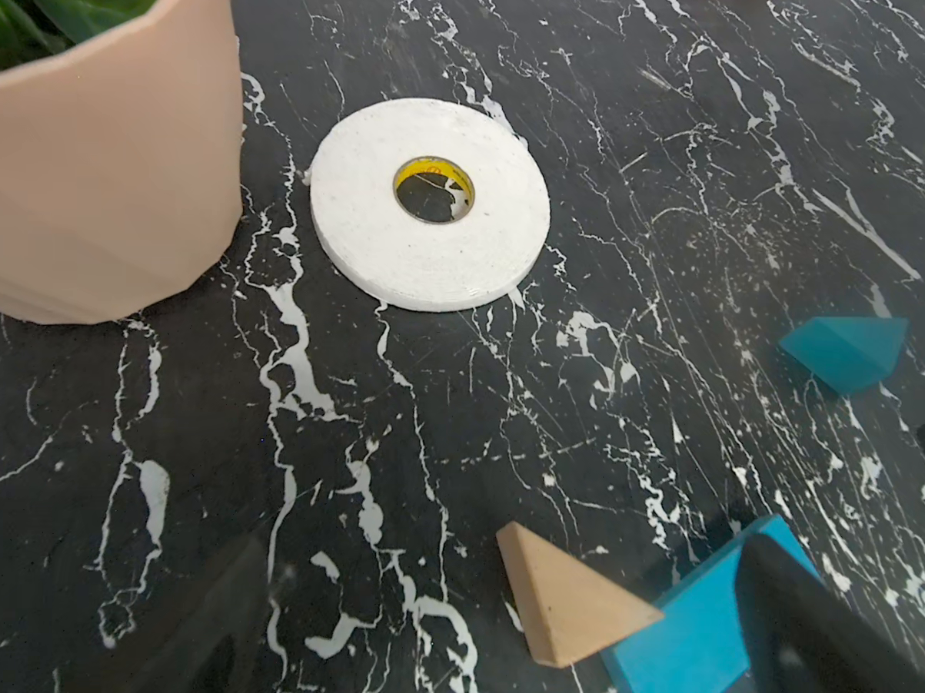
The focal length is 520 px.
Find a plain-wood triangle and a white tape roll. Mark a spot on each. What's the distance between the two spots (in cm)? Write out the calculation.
Plain-wood triangle: at (578, 614), depth ≈ 16.4 cm
White tape roll: at (424, 265), depth ≈ 23.8 cm
Offset across the image ≈ 12.1 cm
Depth offset = 23.8 - 16.4 = 7.4 cm
Straight-line distance = √(offset across the image² + depth offset²) = √(12.1² + 7.4²) = 14.2 cm
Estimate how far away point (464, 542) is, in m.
0.194
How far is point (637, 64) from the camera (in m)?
0.372
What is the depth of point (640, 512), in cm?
21.4
